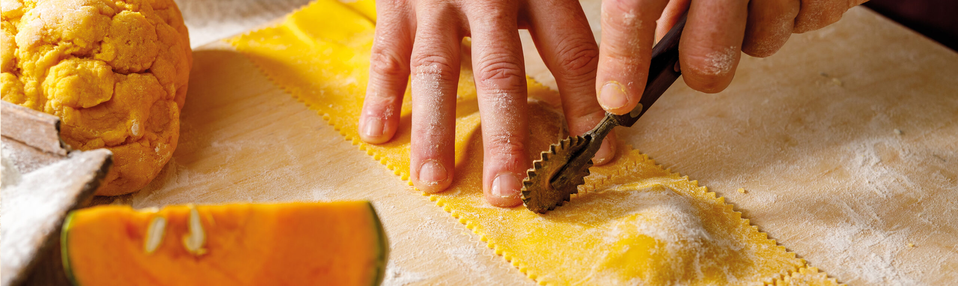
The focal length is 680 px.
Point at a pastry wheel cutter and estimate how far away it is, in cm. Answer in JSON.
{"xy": [585, 146], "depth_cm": 25.7}
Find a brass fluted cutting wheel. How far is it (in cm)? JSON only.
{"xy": [556, 176], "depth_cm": 25.8}
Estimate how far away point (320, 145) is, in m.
0.320
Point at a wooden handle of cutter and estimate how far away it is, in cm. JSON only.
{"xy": [658, 73], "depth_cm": 25.3}
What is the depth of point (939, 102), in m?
0.358
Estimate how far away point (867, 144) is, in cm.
32.3
